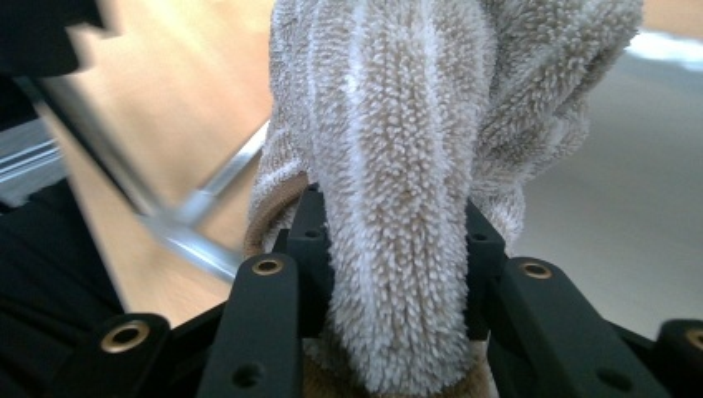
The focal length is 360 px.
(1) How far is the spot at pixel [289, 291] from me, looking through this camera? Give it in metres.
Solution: 0.064
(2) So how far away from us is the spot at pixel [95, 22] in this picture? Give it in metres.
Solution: 0.074
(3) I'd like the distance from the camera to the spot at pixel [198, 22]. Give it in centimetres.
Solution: 25.7
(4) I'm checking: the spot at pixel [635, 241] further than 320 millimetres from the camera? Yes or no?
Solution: No
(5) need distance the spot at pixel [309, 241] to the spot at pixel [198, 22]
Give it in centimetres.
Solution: 24.8
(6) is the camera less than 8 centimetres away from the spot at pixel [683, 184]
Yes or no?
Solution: No
